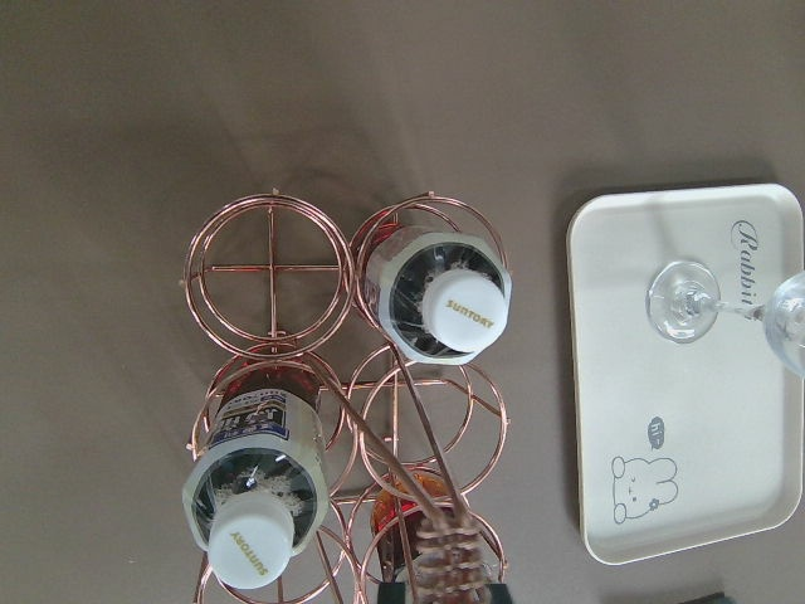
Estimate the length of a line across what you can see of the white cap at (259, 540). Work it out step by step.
Actual size ≈ 3.0 cm
Edges: (209, 540), (292, 540)
Size in pixels = 292 - 209 = 83 px
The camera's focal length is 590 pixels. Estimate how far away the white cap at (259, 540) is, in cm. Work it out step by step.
Depth = focal length * actual size / size in pixels = 590 * 3.0 / 83 = 21.3 cm
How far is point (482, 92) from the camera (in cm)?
43.9
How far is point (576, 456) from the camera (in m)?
0.488
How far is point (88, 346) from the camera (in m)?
0.393
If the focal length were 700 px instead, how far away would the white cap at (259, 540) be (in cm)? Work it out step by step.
Depth = focal length * actual size / size in pixels = 700 * 3.0 / 83 = 25.3 cm
